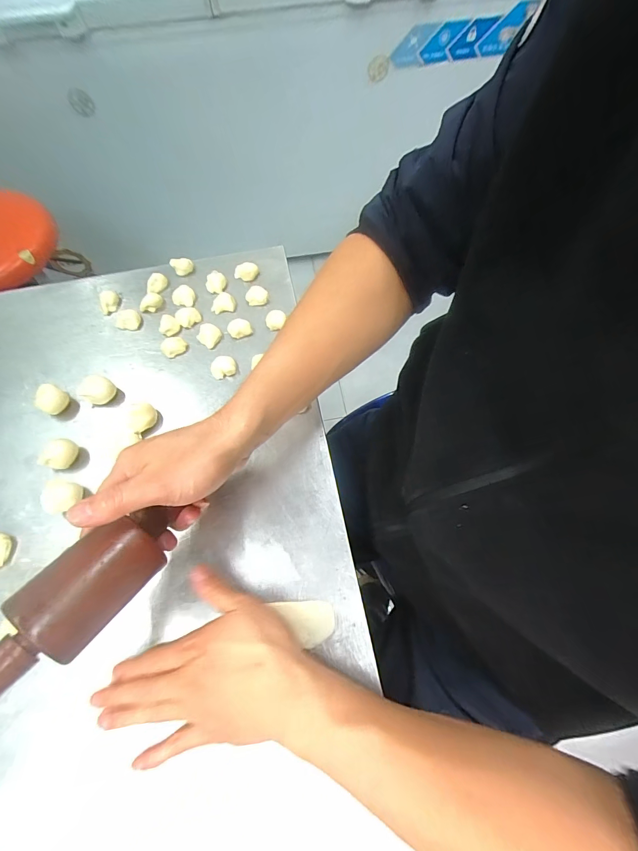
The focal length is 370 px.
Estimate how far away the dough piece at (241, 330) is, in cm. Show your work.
Edge pixels: (227, 330), (253, 330)
Physical size ≈ 3.3 cm
Apparent size = 253 - 227 = 26 px
Distance from the camera = focal length · physical size / apparent size = 370 · 3.3 / 26 = 47.0 cm
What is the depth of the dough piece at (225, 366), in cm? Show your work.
Edge pixels: (210, 367), (237, 367)
Physical size ≈ 3.3 cm
Apparent size = 237 - 210 = 27 px
Distance from the camera = focal length · physical size / apparent size = 370 · 3.3 / 27 = 45.2 cm
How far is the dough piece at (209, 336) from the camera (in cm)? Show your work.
Edge pixels: (199, 326), (220, 342)
Physical size ≈ 3.2 cm
Apparent size = √((220 - 199)² + (342 - 326)²) = 26 px
Distance from the camera = focal length · physical size / apparent size = 370 · 3.2 / 26 = 45.5 cm
